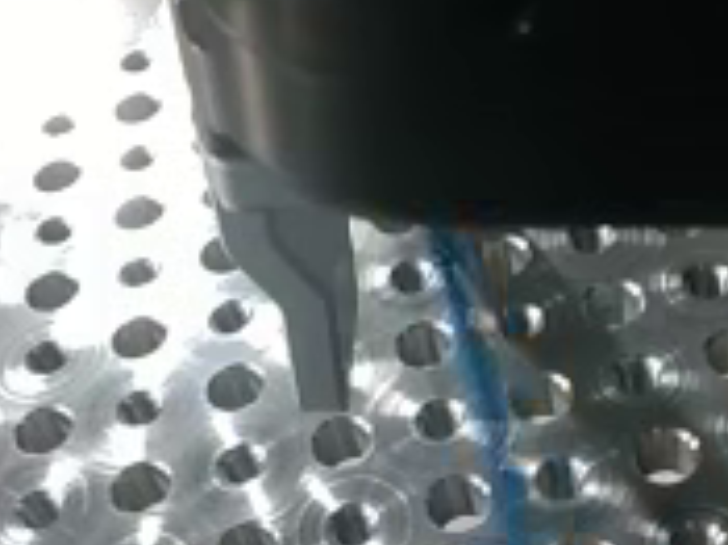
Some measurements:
Q: Please tell me the depth of the point at (x=43, y=472) as seen from the camera. Measure in centimetres. Digits only.
A: 18.3
Q: What depth does the camera see the point at (x=164, y=85) at? Measure in centimetres. Digits only.
A: 24.1
Q: Relative to the camera, is the point at (x=359, y=251) farther off than the point at (x=651, y=480)? Answer yes or no.
A: yes
Q: How much distance separates the camera from the point at (x=10, y=438)? Measure in centimetres. Digits only.
A: 18.8
Q: Is the point at (x=368, y=284) more than 10 centimeters from where the picture was taken? Answer yes or no.
A: yes
